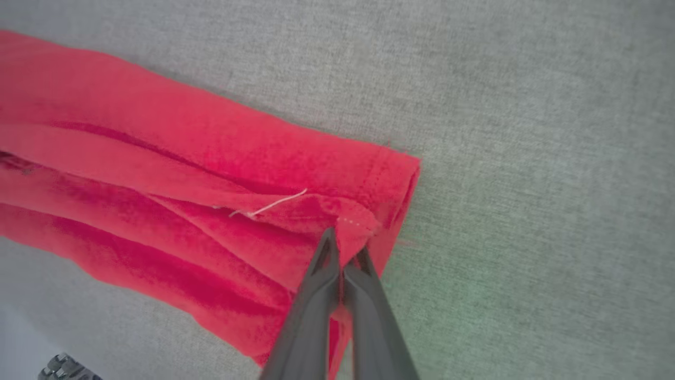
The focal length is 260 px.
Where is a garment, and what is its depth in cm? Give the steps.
Pixel: (139, 156)
Edge pixels: (146, 294), (212, 94)
Apparent size = sqrt((212 - 146)**2 + (294 - 94)**2) = 211 px
True size ~ 11.0 cm
Depth = focal length * true size / apparent size = 260 * 11.0 / 211 = 13.6 cm
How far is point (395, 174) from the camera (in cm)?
10.3
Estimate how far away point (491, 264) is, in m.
0.110
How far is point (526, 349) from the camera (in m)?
0.107
